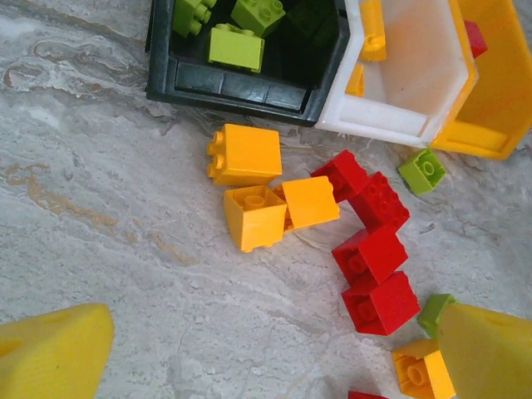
In this shot, which object is farther from the gripper's fingertips, the yellow-orange studded plastic brick at 244,153 or the green lego at 258,16?
Answer: green lego
Is the red lego at 381,309 positioned to the left of the end effector?
Answer: no
Down or up: in the picture, where is the yellow-orange studded plastic brick at 244,153 compared with the red lego at 381,309?
Answer: up
